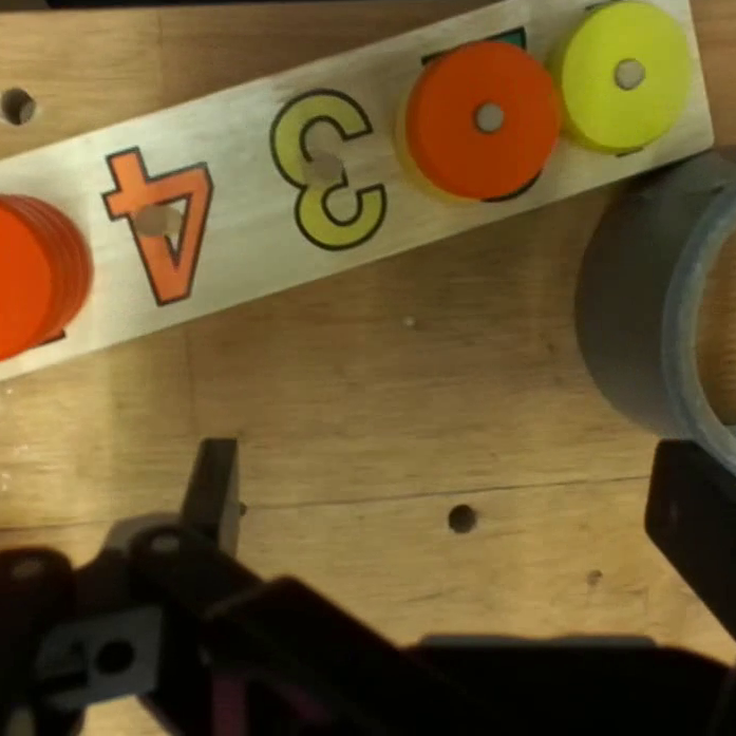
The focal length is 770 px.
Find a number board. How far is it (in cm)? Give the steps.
Position in the image: (277, 227)
Opposite edges: (281, 74), (343, 270)
Apparent size = √((343 − 281)² + (270 − 74)²) = 206 px
Actual size ≈ 5.2 cm
Depth = focal length × actual size ÷ apparent size = 770 × 5.2 ÷ 206 = 19.4 cm
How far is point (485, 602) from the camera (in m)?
0.249
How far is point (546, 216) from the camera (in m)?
0.226
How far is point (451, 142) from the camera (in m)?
0.181
